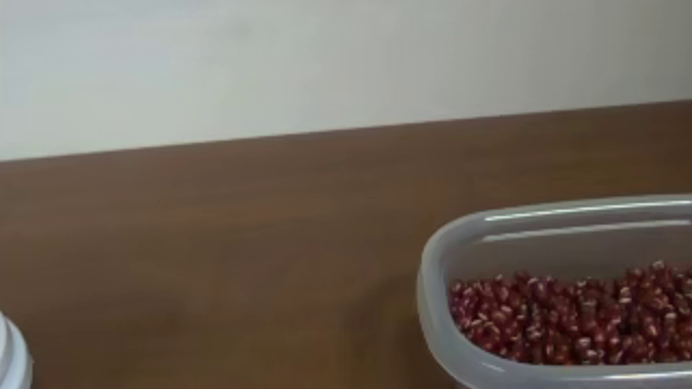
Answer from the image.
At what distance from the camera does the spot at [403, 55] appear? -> 59.9cm
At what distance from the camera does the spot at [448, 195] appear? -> 50.9cm
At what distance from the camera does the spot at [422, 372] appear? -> 35.0cm
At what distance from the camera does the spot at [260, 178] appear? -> 55.9cm
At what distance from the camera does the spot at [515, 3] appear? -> 58.0cm
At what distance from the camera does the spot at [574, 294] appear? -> 32.4cm
